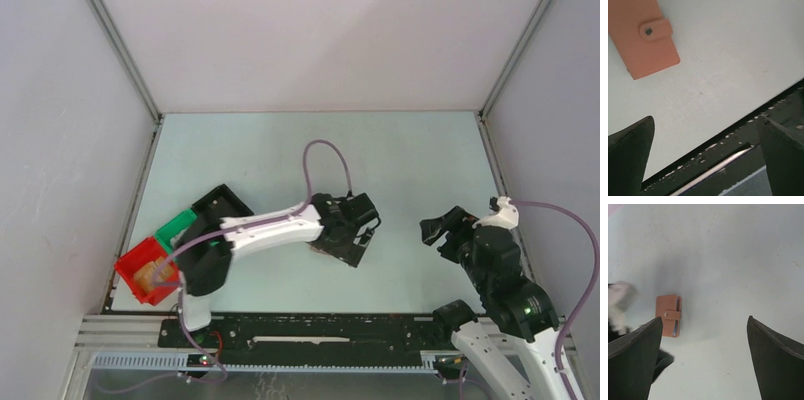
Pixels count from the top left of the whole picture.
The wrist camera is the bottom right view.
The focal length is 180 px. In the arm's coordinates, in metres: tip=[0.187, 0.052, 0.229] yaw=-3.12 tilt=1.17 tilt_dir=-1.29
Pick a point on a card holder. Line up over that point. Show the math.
Card holder: pixel (667, 311)
Going straight down, the gripper lands at: (765, 330)
Offset right in the picture: about -0.227 m
Offset up in the picture: about 0.053 m
Picture right, in the arm's axes = (cos(yaw), sin(yaw)) = (cos(-3.12), sin(-3.12)) = (-1.000, -0.022)
Picture up, in the arm's axes = (-sin(yaw), cos(yaw)) = (0.022, -1.000)
Move = offset right * picture right + offset up * picture up = -0.227 * (-1.000, -0.022) + 0.053 * (0.022, -1.000) = (0.228, -0.048) m
Goal = tip + move = (0.187, 0.052) + (0.228, -0.048) = (0.415, 0.004) m
Length of the move = sqrt(0.228^2 + (-0.048)^2) = 0.233 m
Lined up already (within 0.02 m)? 0.233 >= 0.02, so no
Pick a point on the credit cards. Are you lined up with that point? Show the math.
Credit cards: pixel (675, 328)
Going straight down, the gripper lands at: (765, 330)
Offset right in the picture: about -0.208 m
Offset up in the picture: about 0.009 m
Picture right, in the arm's axes = (cos(yaw), sin(yaw)) = (cos(-3.12), sin(-3.12)) = (-1.000, -0.022)
Picture up, in the arm's axes = (-sin(yaw), cos(yaw)) = (0.022, -1.000)
Move = offset right * picture right + offset up * picture up = -0.208 * (-1.000, -0.022) + 0.009 * (0.022, -1.000) = (0.208, -0.004) m
Goal = tip + move = (0.187, 0.052) + (0.208, -0.004) = (0.395, 0.048) m
Length of the move = sqrt(0.208^2 + (-0.004)^2) = 0.208 m
Lined up (within 0.02 m)? 0.208 >= 0.02, so no
